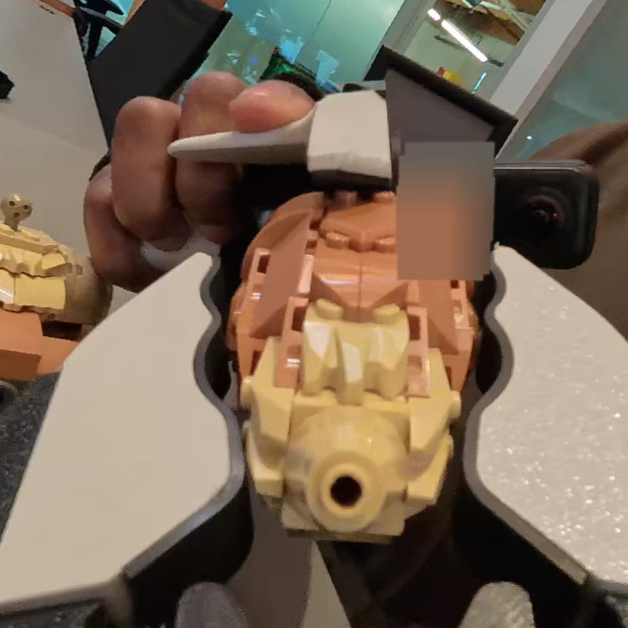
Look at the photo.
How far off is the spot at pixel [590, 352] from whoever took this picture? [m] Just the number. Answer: 0.091
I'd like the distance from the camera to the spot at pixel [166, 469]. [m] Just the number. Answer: 0.077
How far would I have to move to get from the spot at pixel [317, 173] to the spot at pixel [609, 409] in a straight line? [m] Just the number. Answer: 0.066
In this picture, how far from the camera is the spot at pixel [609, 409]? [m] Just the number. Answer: 0.080
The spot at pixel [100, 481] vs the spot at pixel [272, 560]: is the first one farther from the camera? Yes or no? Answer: no
